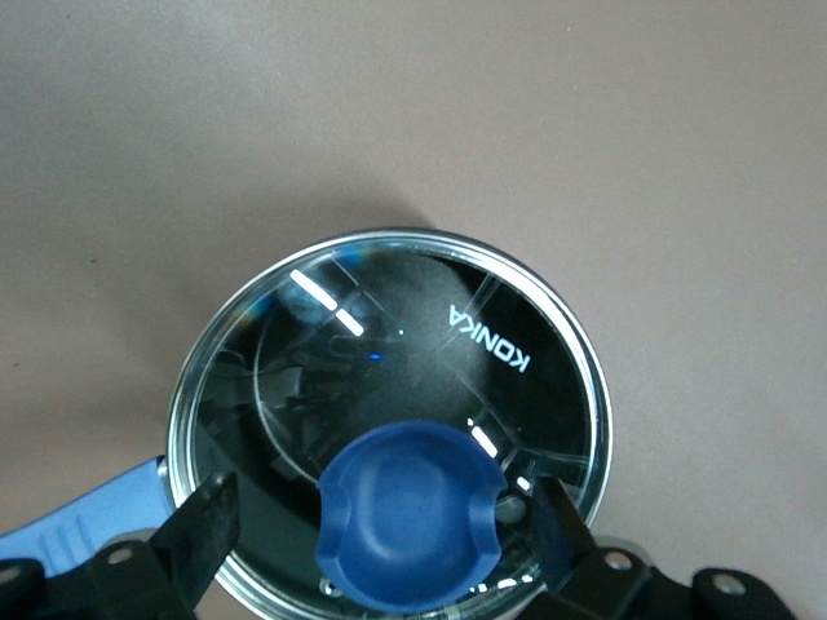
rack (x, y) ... no rack in this image
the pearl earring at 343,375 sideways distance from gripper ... not in this picture
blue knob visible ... 1
